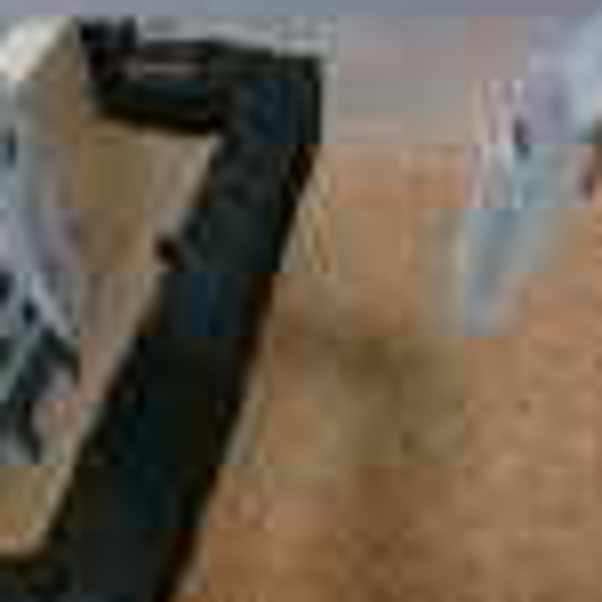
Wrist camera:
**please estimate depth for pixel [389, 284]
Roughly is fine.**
The camera is 17 in from pixel [389, 284].

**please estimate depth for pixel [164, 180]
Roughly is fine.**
The camera is 14 in from pixel [164, 180].

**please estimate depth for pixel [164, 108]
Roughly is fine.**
The camera is 11 in from pixel [164, 108].

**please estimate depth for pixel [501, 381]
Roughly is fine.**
The camera is 15 in from pixel [501, 381].

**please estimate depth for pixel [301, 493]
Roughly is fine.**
The camera is 14 in from pixel [301, 493].

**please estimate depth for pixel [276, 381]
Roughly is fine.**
The camera is 15 in from pixel [276, 381].

